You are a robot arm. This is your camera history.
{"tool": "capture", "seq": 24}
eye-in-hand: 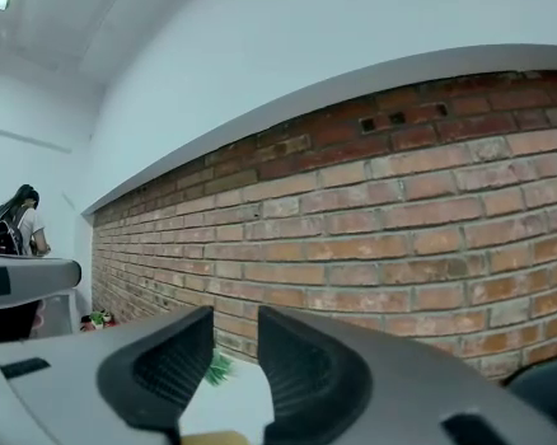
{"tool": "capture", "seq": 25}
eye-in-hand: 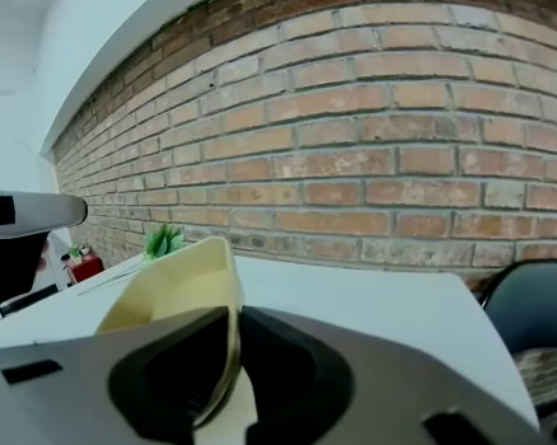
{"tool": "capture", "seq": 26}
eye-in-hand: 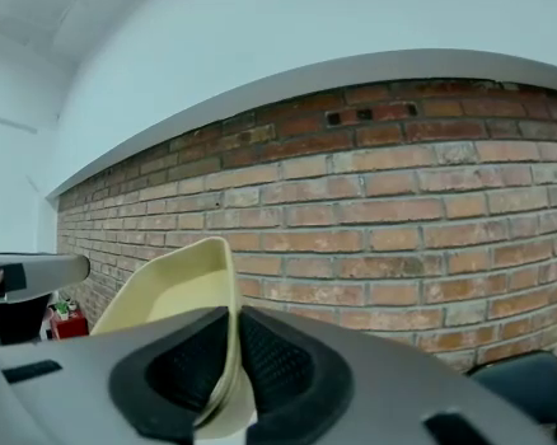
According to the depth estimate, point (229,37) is 0.376m from the camera.
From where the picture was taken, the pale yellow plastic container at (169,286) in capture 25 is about 0.171m away.
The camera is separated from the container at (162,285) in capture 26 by 0.173m.
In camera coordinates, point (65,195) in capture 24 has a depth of 1.188m.
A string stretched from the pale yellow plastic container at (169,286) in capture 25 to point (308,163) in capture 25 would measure 0.322m.
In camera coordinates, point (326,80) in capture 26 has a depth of 0.365m.
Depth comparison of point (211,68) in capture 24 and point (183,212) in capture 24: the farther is point (183,212) in capture 24.
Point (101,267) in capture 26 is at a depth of 0.714m.
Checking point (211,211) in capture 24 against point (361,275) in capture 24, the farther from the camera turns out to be point (211,211) in capture 24.
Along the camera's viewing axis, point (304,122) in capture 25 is 0.353m out.
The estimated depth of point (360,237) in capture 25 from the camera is 0.382m.
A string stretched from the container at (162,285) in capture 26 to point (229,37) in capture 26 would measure 0.601m.
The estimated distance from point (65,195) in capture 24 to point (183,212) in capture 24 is 1.817m.
